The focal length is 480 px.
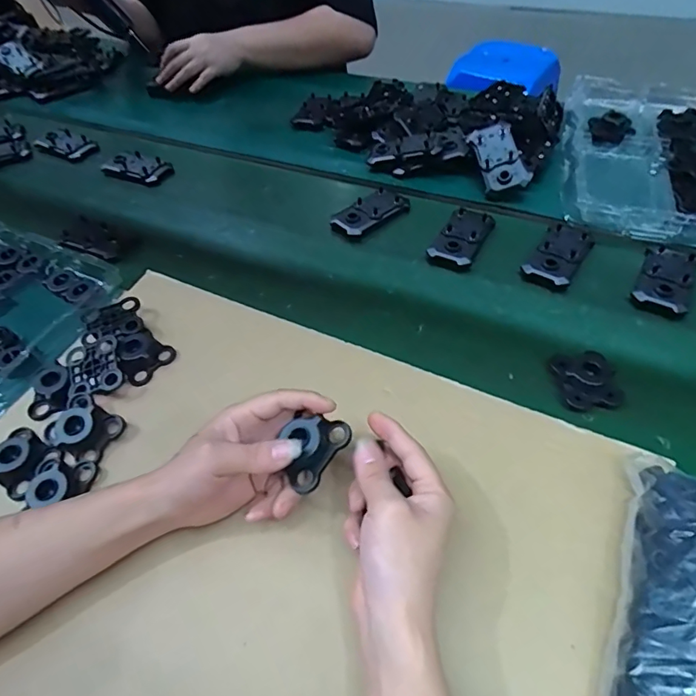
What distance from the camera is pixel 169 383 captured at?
0.47 m

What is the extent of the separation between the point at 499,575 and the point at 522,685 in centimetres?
6.7

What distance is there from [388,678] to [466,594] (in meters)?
0.11

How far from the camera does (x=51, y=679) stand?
32.0 centimetres

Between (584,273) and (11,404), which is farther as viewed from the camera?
(584,273)

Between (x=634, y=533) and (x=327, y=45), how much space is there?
95.2 cm

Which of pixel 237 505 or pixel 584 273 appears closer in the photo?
pixel 237 505

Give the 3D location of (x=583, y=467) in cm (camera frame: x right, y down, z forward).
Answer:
(18.7, 9.5, 38.4)

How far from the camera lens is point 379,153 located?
691mm

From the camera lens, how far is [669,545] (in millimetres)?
313

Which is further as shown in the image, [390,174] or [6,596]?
[390,174]

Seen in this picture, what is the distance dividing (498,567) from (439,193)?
1.558 ft

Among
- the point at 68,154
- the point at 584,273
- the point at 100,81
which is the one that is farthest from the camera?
the point at 100,81

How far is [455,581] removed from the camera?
356 millimetres

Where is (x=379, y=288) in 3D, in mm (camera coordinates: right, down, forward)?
(36, -69, 555)

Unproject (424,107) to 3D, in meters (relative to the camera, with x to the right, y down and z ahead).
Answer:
(0.115, -0.365, 0.731)

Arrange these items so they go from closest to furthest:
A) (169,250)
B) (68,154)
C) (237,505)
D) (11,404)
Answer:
(237,505) → (11,404) → (169,250) → (68,154)

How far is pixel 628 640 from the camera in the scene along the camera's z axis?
297 millimetres

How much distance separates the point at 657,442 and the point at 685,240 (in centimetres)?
28.2

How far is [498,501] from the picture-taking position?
382 millimetres

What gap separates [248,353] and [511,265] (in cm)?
31.6

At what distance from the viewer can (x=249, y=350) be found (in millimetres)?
490

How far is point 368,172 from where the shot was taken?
0.69 meters
